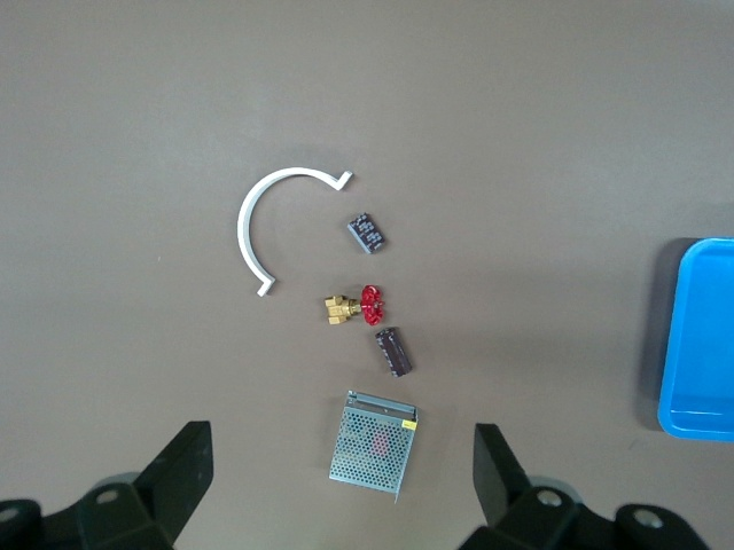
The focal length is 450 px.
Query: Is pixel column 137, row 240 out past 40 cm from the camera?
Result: yes
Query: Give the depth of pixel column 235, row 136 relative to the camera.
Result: about 58.0 cm
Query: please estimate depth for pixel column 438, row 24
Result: about 54.6 cm
